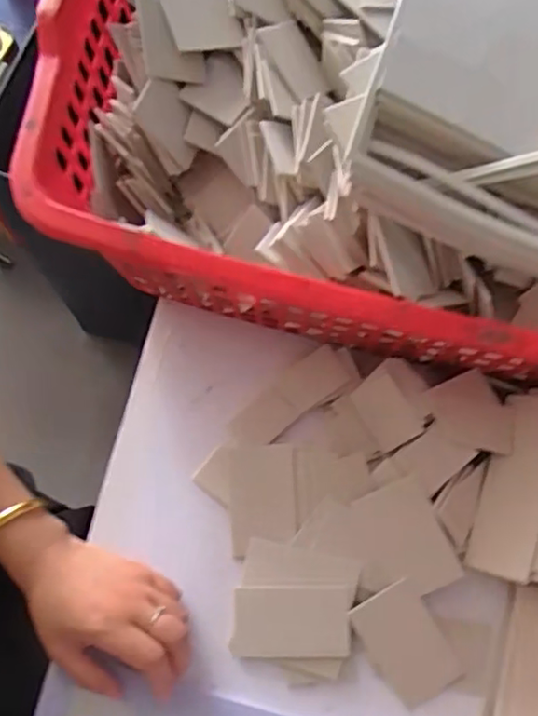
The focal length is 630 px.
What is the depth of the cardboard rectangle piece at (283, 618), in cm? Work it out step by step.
Edges: (233, 624), (349, 624)
Physical span ≈ 9.0 cm
Apparent span = 349 − 233 = 116 px
Depth = focal length × physical span ÷ apparent span = 630 × 9.0 ÷ 116 = 48.9 cm
